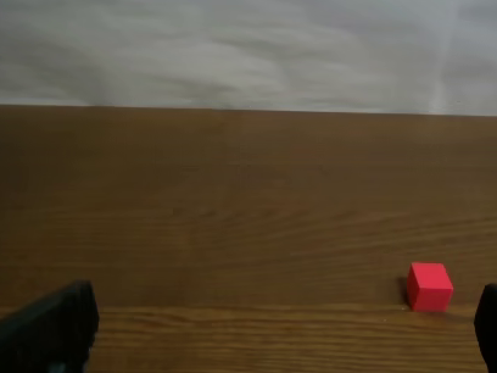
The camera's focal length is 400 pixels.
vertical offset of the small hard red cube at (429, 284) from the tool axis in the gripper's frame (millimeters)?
down 141

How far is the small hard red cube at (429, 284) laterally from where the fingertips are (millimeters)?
right 101

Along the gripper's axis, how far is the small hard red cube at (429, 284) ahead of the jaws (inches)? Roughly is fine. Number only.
6

